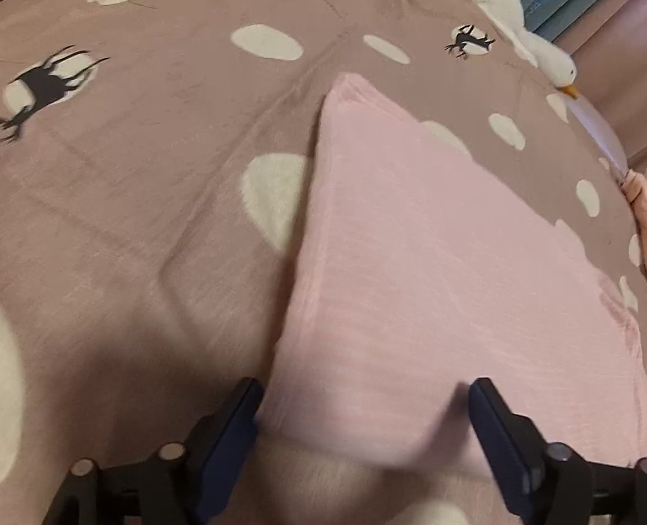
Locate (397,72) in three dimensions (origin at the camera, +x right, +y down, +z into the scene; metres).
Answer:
(0.075, -0.218, 0.338)

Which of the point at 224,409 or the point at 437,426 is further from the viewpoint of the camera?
the point at 437,426

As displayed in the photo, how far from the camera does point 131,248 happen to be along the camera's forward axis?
0.396ft

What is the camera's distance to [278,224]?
6.26 inches

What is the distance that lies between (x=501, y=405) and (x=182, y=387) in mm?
107

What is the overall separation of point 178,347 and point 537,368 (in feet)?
0.629

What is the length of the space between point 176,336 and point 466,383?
12.0cm

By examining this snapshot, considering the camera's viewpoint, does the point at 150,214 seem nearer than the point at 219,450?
No

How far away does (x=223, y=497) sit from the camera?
0.227 feet

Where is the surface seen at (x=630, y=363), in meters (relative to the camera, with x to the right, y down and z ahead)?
(0.313, 0.098, 0.232)

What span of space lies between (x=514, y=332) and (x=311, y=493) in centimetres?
14.5

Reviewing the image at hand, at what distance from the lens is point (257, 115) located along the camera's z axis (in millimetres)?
197

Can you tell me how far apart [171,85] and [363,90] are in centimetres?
14.0

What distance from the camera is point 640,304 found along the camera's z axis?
15.38 inches

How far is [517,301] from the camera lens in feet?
0.623

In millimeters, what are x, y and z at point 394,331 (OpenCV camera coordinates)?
(28, 27, 132)

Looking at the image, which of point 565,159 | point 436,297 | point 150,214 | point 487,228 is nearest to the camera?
point 150,214

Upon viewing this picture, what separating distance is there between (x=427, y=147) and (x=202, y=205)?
17.0cm

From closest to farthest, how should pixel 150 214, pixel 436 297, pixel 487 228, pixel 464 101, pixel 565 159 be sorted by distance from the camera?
pixel 150 214 → pixel 436 297 → pixel 487 228 → pixel 464 101 → pixel 565 159

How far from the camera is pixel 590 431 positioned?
0.162 m

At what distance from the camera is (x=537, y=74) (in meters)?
0.462

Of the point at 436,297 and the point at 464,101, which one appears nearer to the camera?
the point at 436,297

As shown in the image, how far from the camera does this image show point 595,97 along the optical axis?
0.910m
